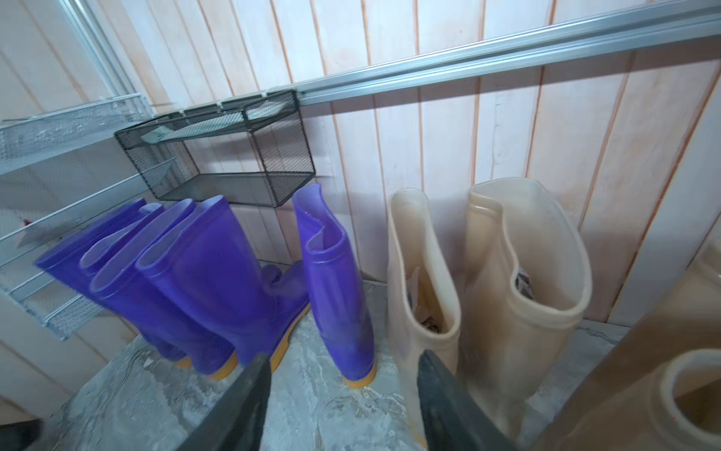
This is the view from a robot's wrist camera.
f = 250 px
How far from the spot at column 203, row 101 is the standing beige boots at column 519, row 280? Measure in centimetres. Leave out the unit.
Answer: 62.3
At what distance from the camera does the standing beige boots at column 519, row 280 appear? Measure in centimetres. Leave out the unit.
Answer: 17.0
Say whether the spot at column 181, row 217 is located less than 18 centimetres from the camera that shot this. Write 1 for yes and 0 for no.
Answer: 0
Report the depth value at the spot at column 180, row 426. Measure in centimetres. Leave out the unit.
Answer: 41.0
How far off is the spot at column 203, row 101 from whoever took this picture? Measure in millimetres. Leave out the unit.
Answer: 537
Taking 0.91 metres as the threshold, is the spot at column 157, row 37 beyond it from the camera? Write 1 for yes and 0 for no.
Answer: 0
